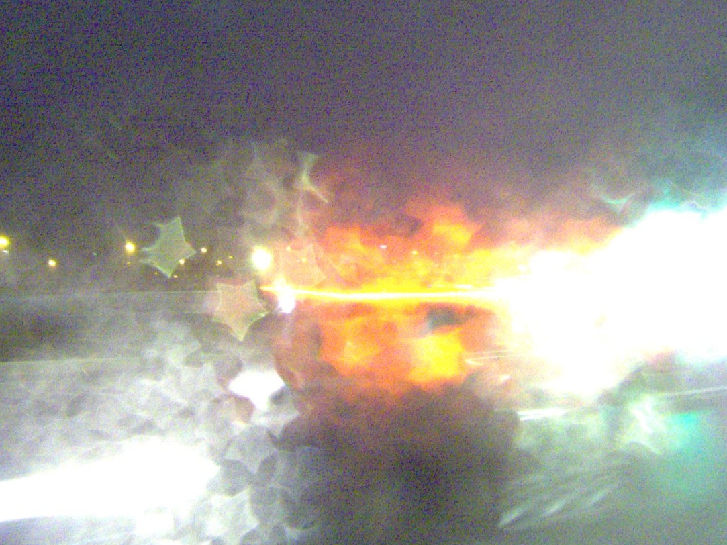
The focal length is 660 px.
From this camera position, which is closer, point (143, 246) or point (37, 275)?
point (37, 275)

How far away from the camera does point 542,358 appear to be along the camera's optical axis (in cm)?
522

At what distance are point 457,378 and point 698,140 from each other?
1415 centimetres

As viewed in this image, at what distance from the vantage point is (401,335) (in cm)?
521

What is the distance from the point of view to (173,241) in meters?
14.5

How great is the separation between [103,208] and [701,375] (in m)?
10.7

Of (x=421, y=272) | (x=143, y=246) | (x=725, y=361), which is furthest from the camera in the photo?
(x=421, y=272)

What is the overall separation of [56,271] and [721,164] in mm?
13743

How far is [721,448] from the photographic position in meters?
6.66

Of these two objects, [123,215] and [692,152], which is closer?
[123,215]

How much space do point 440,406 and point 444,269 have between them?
12.4m

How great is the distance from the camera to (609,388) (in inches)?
177

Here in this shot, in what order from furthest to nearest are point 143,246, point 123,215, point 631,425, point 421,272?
point 421,272 > point 143,246 > point 123,215 > point 631,425

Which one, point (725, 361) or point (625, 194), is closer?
point (725, 361)

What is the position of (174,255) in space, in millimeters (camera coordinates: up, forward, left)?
(400, 15605, 4585)

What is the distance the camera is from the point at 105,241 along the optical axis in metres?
11.5

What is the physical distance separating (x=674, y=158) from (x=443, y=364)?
12.6 meters

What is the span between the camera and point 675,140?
14438 millimetres

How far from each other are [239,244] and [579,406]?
12.0 meters

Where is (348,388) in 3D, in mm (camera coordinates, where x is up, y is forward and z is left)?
(-625, 3671, 91)

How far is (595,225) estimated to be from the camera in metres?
19.3

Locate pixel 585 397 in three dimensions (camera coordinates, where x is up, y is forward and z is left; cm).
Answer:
(-78, 439, -142)

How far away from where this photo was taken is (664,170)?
15.2 m
